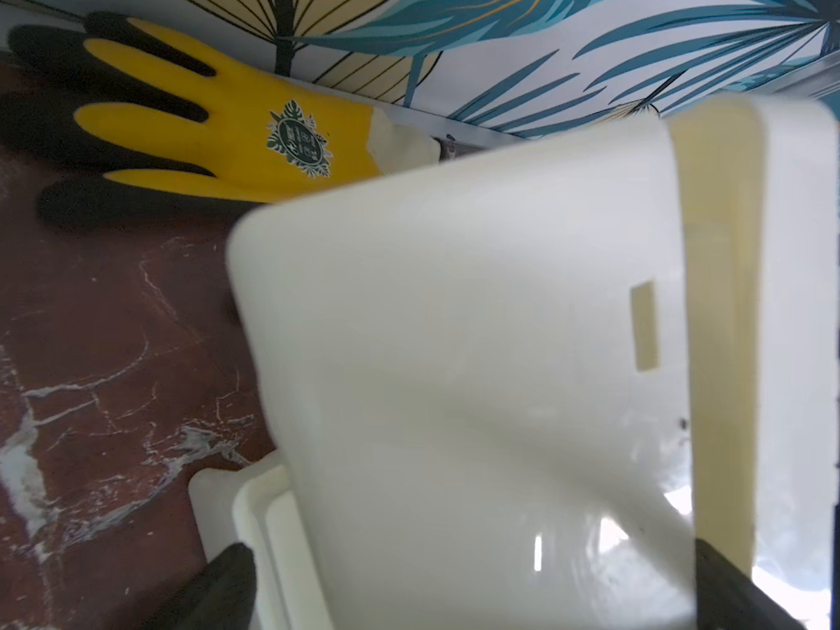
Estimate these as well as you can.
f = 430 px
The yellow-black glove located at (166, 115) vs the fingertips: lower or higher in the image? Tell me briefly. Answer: The yellow-black glove located at (166, 115) is higher in the image.
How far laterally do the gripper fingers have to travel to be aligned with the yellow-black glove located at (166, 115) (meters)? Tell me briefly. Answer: Should be 0.139 m to the left.
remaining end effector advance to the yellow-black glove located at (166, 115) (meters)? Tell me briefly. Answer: 0.156 m in the pointing direction.
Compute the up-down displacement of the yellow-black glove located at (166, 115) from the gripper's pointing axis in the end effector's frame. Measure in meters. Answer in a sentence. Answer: You need 0.077 m up.
